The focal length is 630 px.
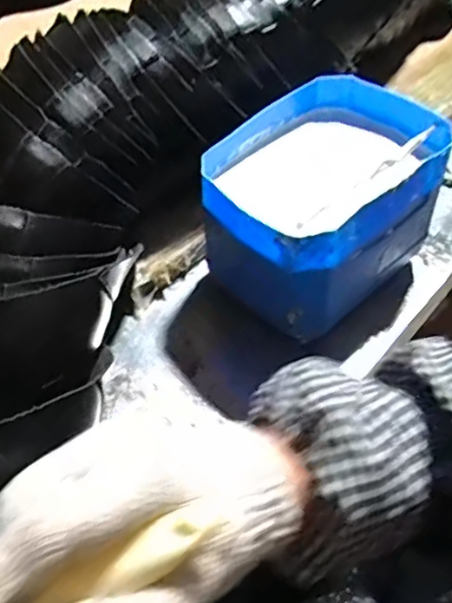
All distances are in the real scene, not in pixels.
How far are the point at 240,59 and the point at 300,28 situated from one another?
71mm

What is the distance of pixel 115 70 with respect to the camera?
508mm

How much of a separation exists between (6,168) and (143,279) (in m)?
0.15

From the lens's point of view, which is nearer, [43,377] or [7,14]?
[43,377]

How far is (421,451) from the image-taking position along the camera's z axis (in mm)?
295

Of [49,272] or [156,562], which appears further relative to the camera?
[49,272]

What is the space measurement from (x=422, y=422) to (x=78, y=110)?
0.35 m

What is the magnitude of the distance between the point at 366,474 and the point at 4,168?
0.36 metres

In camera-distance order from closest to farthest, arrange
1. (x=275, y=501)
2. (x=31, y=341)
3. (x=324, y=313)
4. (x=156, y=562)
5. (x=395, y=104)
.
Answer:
(x=156, y=562)
(x=275, y=501)
(x=31, y=341)
(x=324, y=313)
(x=395, y=104)

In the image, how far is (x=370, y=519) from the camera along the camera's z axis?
269 millimetres

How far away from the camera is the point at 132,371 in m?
0.52

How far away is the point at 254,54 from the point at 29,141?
8.16 inches

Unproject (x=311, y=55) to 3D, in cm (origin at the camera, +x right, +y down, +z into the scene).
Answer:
(7.7, -22.3, 59.2)

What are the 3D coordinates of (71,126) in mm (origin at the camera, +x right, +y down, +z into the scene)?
(-119, -134, 487)

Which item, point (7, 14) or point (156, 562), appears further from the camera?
point (7, 14)

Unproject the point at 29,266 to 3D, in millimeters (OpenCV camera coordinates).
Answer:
(-143, -25, 451)

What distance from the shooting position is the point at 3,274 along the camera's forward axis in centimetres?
44.7

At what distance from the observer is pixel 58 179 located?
0.49 meters

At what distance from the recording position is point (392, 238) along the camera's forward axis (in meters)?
0.51

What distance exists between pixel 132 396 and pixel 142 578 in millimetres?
302

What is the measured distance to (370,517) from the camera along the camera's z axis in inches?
10.54

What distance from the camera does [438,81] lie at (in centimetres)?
83.7

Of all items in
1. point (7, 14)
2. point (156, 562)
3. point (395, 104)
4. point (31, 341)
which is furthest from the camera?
point (7, 14)
